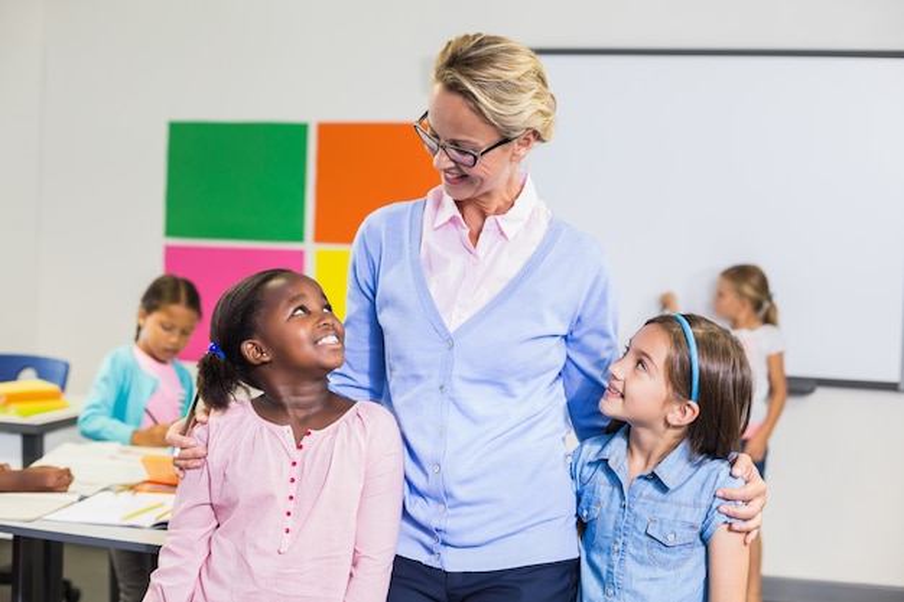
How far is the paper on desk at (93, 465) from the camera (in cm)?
238.5
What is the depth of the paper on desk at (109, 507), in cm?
198.4
